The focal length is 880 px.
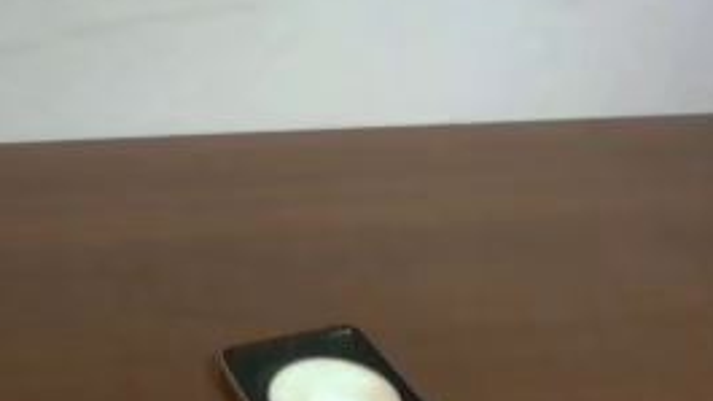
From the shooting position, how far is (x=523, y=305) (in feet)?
1.57

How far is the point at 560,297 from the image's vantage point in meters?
0.49

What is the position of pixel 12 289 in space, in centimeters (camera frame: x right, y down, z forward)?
(-17.8, 4.6, 42.8)

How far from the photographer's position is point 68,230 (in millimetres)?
490

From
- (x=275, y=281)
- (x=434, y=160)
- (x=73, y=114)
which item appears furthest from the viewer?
(x=434, y=160)

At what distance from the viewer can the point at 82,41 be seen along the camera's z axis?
0.58 meters

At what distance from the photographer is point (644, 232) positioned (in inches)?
22.53

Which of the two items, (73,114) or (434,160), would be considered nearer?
(73,114)

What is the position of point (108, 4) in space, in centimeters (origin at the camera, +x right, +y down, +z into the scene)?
(-16.5, -13.2, 57.1)

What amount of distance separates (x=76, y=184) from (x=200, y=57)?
0.426 ft

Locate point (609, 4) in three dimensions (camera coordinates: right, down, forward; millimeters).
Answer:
(178, -142, 696)

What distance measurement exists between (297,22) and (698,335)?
0.32 m

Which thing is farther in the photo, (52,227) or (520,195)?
(520,195)

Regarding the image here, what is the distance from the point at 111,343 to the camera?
15.76 inches

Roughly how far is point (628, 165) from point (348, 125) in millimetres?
195

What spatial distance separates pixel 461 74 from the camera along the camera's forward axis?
682 mm

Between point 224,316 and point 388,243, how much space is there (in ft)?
0.41

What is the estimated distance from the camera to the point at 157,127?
621mm

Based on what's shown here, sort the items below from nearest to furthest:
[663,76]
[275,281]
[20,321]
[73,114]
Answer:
[20,321] < [275,281] < [73,114] < [663,76]

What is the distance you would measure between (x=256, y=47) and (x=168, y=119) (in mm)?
81

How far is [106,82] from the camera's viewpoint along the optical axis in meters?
0.59

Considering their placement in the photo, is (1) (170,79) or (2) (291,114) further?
(2) (291,114)

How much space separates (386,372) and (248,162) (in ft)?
0.80
